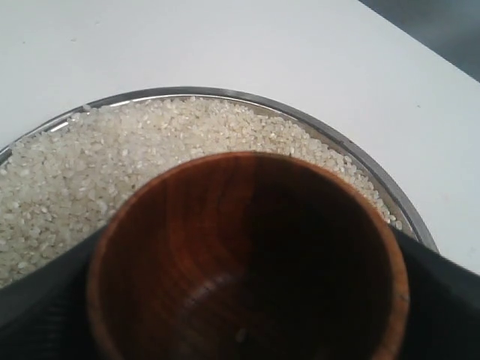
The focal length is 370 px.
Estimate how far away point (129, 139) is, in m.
0.191
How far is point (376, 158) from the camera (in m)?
0.258
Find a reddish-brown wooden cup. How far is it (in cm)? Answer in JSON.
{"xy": [244, 255], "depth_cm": 13.7}
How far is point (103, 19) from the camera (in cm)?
32.1
